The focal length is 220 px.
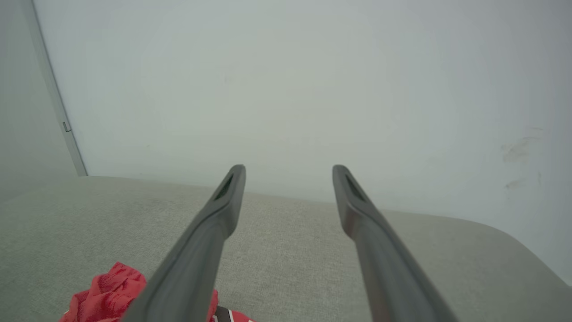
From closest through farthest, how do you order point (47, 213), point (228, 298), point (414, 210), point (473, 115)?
point (228, 298) < point (47, 213) < point (473, 115) < point (414, 210)

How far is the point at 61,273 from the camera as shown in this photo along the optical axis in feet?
0.926

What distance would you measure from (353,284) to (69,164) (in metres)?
1.072

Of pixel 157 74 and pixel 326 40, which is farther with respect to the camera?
pixel 157 74

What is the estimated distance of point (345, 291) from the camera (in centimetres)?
26.9

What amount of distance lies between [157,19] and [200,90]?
0.220 meters

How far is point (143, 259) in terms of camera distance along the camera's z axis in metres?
0.310

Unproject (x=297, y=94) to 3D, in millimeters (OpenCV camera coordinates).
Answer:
(33, -168, 569)

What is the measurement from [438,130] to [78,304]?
2.249 feet

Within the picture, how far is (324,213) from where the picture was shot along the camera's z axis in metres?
0.437

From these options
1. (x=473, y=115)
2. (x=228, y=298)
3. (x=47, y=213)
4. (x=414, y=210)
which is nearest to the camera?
(x=228, y=298)

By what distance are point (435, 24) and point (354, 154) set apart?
0.333 metres

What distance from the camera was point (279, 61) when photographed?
553 millimetres

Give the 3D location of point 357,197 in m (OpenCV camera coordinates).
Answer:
(0.029, 0.015, 0.087)

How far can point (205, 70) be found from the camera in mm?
606

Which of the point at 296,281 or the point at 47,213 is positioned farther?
the point at 47,213

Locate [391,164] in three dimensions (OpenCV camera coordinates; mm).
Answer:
(279, 15, 575)

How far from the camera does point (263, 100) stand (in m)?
0.595

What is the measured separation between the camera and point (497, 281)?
291 mm

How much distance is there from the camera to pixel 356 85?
53.0cm

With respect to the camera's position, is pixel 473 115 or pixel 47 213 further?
pixel 473 115

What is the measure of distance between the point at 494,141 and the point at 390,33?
13.89 inches

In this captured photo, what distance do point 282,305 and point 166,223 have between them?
0.257m
